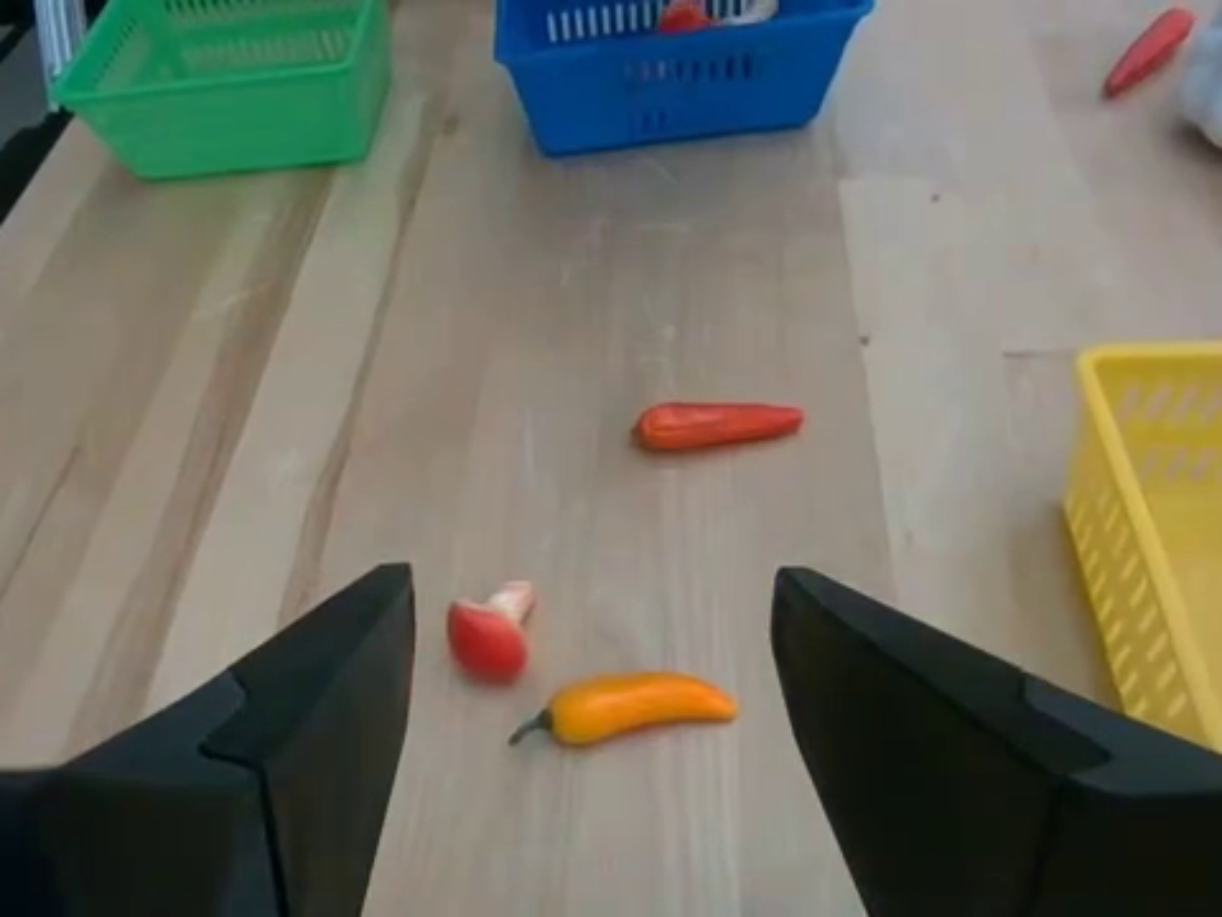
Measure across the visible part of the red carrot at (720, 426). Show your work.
Real size ≈ 5.6 cm
Edge pixels: (635, 426), (800, 426)
Apparent size = 800 − 635 = 165 px
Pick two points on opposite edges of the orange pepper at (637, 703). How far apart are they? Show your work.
Real size ≈ 5.6 cm
Edge pixels: (522, 724), (718, 689)
Apparent size = √((718 − 522)² + (724 − 689)²) = 199 px
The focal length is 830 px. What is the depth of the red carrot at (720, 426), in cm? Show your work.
Distance = focal length × real size / apparent size = 830 × 5.6 / 165 = 28.2 cm
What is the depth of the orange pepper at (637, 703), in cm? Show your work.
Distance = focal length × real size / apparent size = 830 × 5.6 / 199 = 23.4 cm
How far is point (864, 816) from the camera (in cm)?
8.3
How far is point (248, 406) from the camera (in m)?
0.330
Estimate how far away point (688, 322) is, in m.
0.319
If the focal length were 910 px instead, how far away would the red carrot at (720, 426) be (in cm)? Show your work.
Distance = focal length × real size / apparent size = 910 × 5.6 / 165 = 30.9 cm
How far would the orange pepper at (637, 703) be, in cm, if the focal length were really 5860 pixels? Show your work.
Distance = focal length × real size / apparent size = 5860 × 5.6 / 199 = 164.9 cm
